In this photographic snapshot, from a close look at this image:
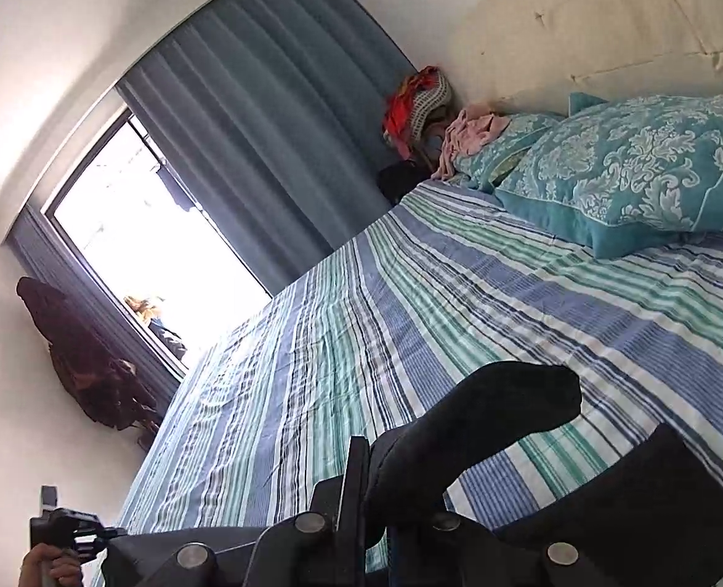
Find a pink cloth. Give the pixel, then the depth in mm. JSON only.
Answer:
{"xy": [467, 136], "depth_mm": 1285}

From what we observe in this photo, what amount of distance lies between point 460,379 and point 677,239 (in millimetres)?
358

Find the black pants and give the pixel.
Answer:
[467, 419]

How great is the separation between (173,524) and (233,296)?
271.0 centimetres

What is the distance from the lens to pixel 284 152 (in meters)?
2.222

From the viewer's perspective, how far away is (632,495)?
0.184 meters

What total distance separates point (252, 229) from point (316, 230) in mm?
430

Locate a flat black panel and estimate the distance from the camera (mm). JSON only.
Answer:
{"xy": [639, 524], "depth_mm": 164}

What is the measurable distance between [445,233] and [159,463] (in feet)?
3.492

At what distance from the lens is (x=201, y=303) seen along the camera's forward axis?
3.228 metres

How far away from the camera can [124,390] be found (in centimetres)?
226.4

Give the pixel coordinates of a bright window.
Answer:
[146,241]

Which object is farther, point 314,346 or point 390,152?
point 390,152

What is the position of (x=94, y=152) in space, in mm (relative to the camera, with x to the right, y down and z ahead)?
(-2163, -1247, 2401)

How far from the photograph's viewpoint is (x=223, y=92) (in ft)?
6.947

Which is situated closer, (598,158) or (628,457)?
(628,457)

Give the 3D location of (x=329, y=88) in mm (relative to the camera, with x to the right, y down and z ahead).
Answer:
(-217, -1357, 2242)

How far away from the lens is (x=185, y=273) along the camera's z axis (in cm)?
312.6

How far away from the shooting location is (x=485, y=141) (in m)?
1.117

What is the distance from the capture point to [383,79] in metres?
2.299

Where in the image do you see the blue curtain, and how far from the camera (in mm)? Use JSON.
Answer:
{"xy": [270, 130], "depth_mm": 2165}

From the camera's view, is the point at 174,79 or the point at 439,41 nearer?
the point at 439,41
